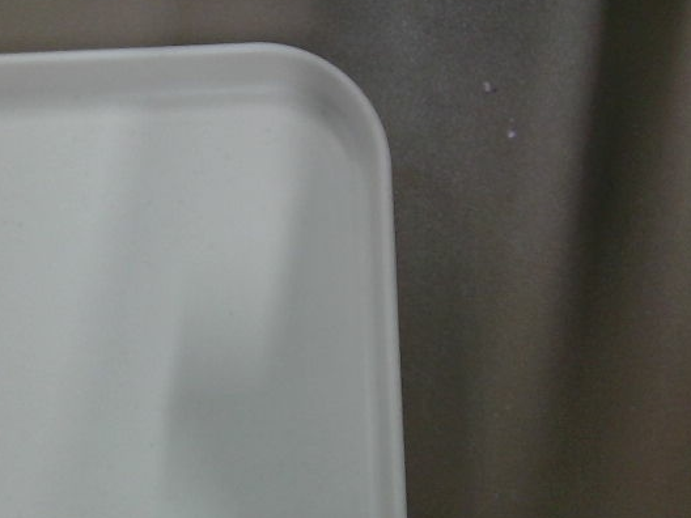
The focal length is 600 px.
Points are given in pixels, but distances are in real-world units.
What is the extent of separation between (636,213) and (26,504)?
0.602 ft

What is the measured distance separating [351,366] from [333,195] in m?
0.048

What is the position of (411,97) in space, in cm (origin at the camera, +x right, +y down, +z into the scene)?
(1.9, -4.6, 17.2)

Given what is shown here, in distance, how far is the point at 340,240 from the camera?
0.168 metres

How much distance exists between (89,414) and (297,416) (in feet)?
0.186

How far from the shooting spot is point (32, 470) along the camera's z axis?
16.4cm

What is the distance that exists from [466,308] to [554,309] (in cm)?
2.4

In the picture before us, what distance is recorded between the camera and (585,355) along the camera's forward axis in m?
0.162

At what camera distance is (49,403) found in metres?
0.166

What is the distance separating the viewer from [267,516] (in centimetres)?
16.2

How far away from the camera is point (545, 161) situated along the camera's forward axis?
168 millimetres

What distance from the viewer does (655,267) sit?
0.537 ft

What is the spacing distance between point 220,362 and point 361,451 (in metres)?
0.045

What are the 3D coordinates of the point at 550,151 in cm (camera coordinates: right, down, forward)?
(5.7, -3.0, 16.8)

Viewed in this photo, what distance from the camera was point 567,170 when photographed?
167 millimetres

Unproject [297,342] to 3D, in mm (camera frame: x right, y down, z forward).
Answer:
(-13, 23, 166)

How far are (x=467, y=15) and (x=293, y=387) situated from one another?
0.382 ft

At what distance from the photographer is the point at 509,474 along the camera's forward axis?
0.159m
